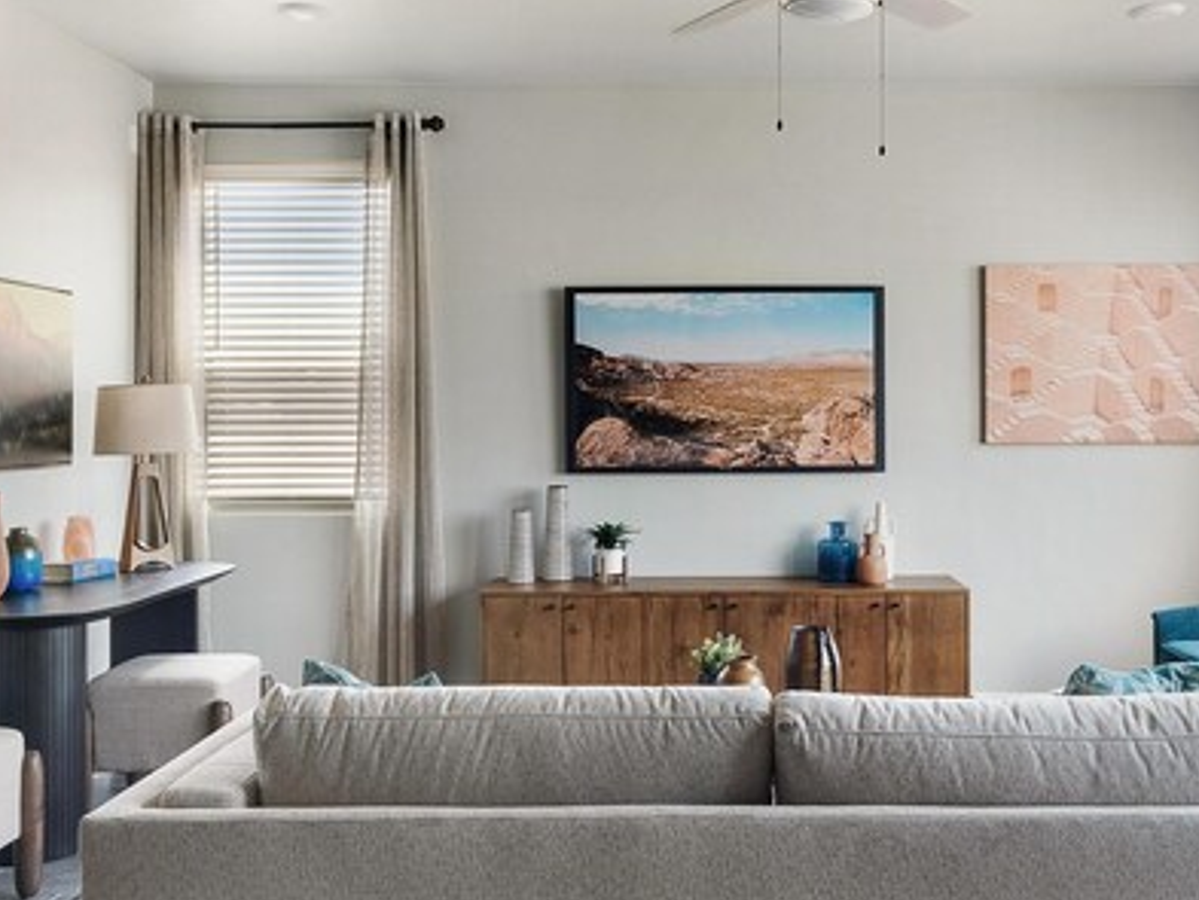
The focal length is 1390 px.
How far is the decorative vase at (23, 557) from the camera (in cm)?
443.8
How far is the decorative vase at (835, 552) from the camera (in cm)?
583.6
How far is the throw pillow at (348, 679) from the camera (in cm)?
283.0
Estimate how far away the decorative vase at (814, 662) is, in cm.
379.5
